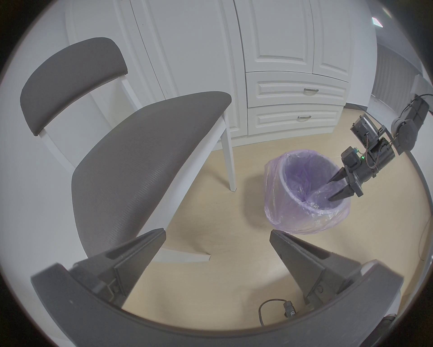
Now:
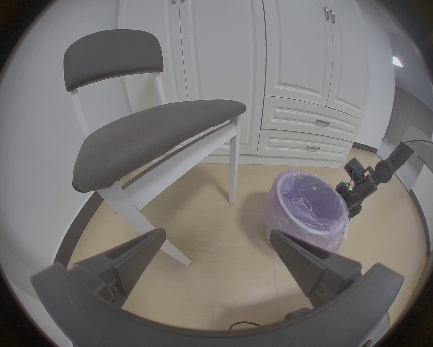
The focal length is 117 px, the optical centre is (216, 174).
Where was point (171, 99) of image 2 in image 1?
[146, 98]
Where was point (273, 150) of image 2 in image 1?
[264, 126]
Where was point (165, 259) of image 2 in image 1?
[186, 259]
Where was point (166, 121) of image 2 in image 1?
[150, 151]
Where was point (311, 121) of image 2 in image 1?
[299, 90]
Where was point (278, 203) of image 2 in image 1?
[281, 191]
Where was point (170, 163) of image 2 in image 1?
[169, 192]
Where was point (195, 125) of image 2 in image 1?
[184, 147]
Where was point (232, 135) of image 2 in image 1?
[222, 131]
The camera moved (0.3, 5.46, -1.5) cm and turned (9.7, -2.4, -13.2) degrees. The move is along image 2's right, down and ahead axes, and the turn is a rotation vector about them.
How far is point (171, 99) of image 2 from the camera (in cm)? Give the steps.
Same point in image 1: (146, 98)
Lens distortion: too large to triangulate
Depth by eye: about 55.8 cm
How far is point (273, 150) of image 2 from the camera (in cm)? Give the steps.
Same point in image 1: (264, 126)
Lens distortion: too large to triangulate
Depth by eye: about 70.0 cm
